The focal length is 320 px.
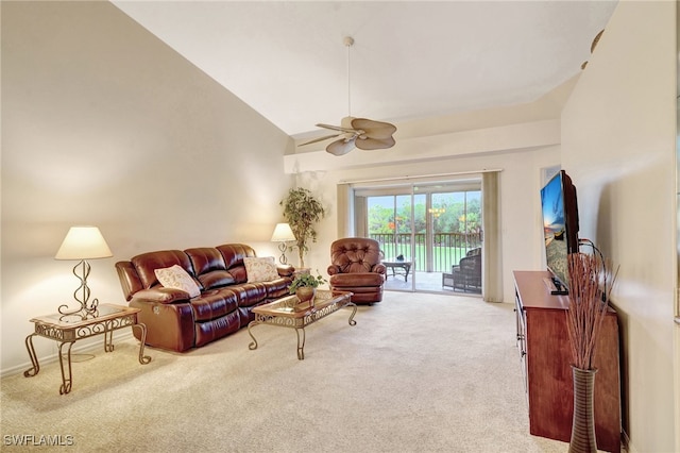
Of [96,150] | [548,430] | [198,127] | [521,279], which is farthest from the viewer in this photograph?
[198,127]

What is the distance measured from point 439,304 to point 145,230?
4.33 metres

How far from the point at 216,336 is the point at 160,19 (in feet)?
12.4

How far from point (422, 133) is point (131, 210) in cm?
451

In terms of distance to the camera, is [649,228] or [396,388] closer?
[649,228]

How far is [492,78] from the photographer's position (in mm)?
4227

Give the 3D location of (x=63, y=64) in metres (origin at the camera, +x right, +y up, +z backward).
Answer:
(-2.84, 1.66, -3.32)

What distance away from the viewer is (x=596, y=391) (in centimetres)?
180

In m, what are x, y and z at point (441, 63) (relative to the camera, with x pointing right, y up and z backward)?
(1.26, 2.02, -4.00)

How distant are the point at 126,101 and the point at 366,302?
4.15 metres

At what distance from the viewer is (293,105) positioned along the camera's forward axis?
5520 mm

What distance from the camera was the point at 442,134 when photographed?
209 inches

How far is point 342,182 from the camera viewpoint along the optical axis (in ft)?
21.2

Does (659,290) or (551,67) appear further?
(551,67)

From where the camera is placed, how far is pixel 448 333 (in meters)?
3.76

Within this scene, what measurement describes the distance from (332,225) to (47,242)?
442 cm

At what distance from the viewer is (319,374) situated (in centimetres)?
277

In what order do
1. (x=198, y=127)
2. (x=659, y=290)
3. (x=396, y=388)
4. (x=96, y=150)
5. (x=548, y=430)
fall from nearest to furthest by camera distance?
(x=659, y=290), (x=548, y=430), (x=396, y=388), (x=96, y=150), (x=198, y=127)

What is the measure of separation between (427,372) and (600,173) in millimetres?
2030

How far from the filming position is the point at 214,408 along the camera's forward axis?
7.43ft

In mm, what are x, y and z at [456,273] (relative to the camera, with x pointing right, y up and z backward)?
(2080, -845, -5773)

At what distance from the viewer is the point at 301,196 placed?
21.6ft

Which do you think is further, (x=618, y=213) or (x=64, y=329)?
(x=64, y=329)
